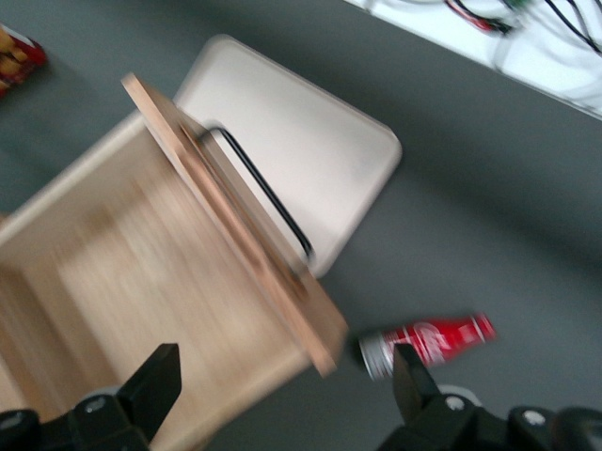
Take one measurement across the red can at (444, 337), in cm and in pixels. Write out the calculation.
Physical span ≈ 19.5 cm
Endpoints: (360, 359), (492, 326)
Span in the image = √((492 - 360)² + (359 - 326)²) = 136 px
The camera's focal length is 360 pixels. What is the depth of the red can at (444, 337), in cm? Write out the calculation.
Depth = focal length × physical span / span in the image = 360 × 19.5 / 136 = 51.6 cm
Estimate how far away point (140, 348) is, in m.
0.371
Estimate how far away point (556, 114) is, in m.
0.535
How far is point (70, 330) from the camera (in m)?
0.384
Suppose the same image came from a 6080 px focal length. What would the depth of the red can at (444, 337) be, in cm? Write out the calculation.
Depth = focal length × physical span / span in the image = 6080 × 19.5 / 136 = 871.8 cm
